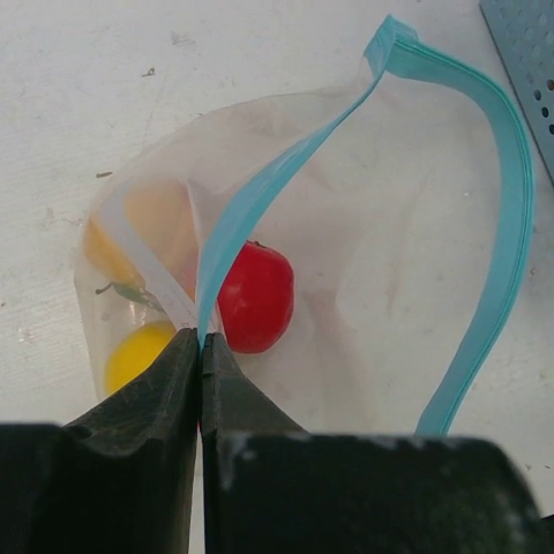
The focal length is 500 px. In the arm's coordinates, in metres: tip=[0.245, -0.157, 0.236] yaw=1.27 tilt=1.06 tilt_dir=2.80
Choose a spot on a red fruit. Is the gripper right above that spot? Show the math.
Red fruit: at (255, 297)
Going straight down, the gripper lands at: (192, 357)
Error right in the image ~ 0.036 m
Error up in the image ~ 0.035 m
Image right, in the arm's axes = (cos(yaw), sin(yaw)) = (cos(1.27), sin(1.27)) = (0.296, 0.955)
Image up, in the arm's axes = (-sin(yaw), cos(yaw)) = (-0.955, 0.296)
Move = error right * image right + error up * image up = 0.036 * (0.296, 0.955) + 0.035 * (-0.955, 0.296) = (-0.023, 0.045) m
Goal = tip + move = (0.245, -0.157) + (-0.023, 0.045) = (0.222, -0.112) m
Length of the move = sqrt((-0.023)**2 + 0.045**2) = 0.051 m
Lined up (within 0.02 m)? 0.051 >= 0.02, so no
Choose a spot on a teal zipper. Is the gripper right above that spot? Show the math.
Teal zipper: at (504, 196)
Going straight down, the gripper lands at: (192, 357)
Error right in the image ~ 0.251 m
Error up in the image ~ 0.131 m
Image right, in the arm's axes = (cos(yaw), sin(yaw)) = (cos(1.27), sin(1.27)) = (0.296, 0.955)
Image up, in the arm's axes = (-sin(yaw), cos(yaw)) = (-0.955, 0.296)
Move = error right * image right + error up * image up = 0.251 * (0.296, 0.955) + 0.131 * (-0.955, 0.296) = (-0.051, 0.278) m
Goal = tip + move = (0.245, -0.157) + (-0.051, 0.278) = (0.194, 0.121) m
Length of the move = sqrt((-0.051)**2 + 0.278**2) = 0.283 m
Lined up (within 0.02 m)? 0.283 >= 0.02, so no
